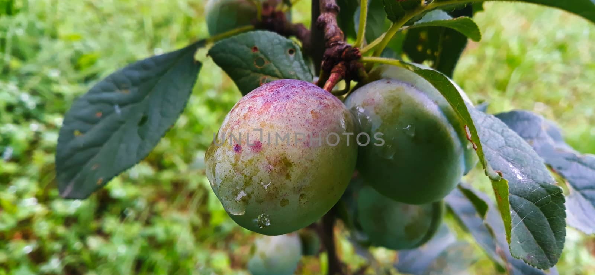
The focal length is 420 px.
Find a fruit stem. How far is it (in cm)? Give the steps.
Location: (383, 61)
Edges: (362, 58), (407, 66)
Span in the image = √((407 - 362)² + (66 - 58)²) = 46 px
Physical span ≈ 1.4 cm
Depth = focal length · physical span / span in the image = 420 · 1.4 / 46 = 12.8 cm
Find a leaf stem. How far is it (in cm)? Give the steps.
Location: (395, 29)
Edges: (372, 54), (428, 5)
Span in the image = √((428 - 372)² + (54 - 5)²) = 74 px
Physical span ≈ 2.3 cm
Depth = focal length · physical span / span in the image = 420 · 2.3 / 74 = 13.1 cm
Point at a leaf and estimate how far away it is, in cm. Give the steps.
Location: (513, 179)
Edges: (418, 65), (559, 256)
Span in the image = √((559 - 418)² + (256 - 65)²) = 237 px
Physical span ≈ 6.0 cm
Depth = focal length · physical span / span in the image = 420 · 6.0 / 237 = 10.6 cm
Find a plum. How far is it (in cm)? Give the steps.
Location: (282, 156)
Edges: (234, 220), (330, 93)
Span in the image = √((330 - 234)² + (220 - 93)²) = 159 px
Physical span ≈ 3.9 cm
Depth = focal length · physical span / span in the image = 420 · 3.9 / 159 = 10.3 cm
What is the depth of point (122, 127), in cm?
18.0
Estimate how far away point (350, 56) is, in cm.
13.0
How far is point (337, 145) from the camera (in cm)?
10.8
